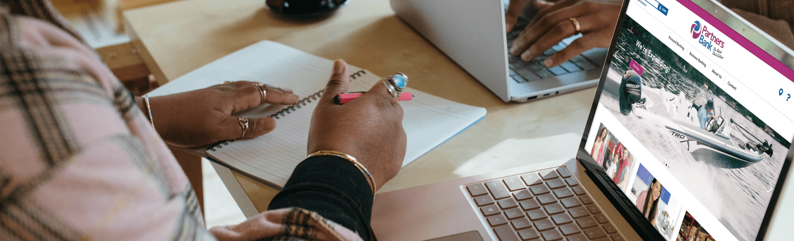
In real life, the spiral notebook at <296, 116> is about 13.7 inches long.
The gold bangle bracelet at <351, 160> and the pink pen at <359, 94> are 4.3 inches apart.
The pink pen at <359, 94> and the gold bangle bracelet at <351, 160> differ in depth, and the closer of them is the gold bangle bracelet.
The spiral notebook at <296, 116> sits 23.7 inches from the camera.
